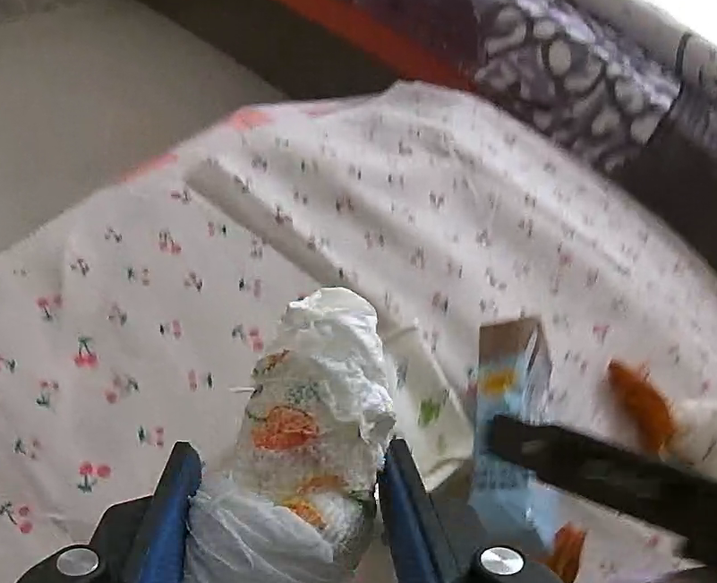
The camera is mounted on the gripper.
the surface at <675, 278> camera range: 0.451 meters
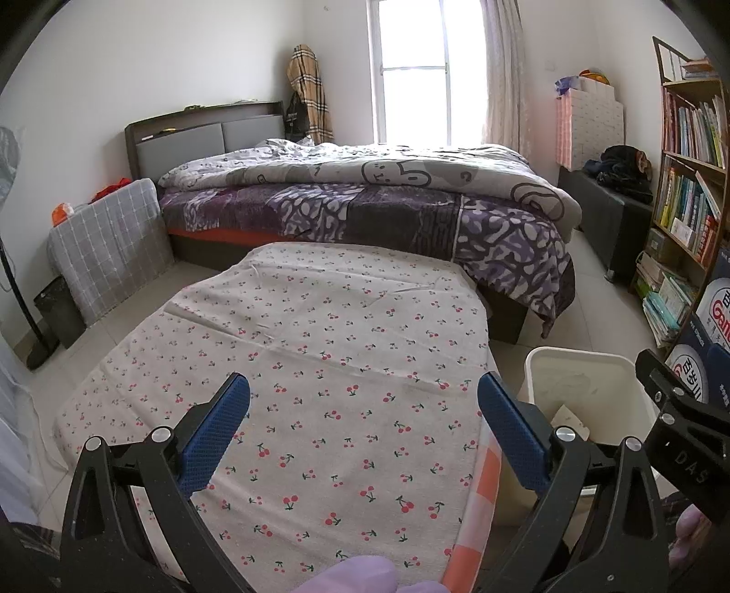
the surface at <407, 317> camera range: 0.423 meters
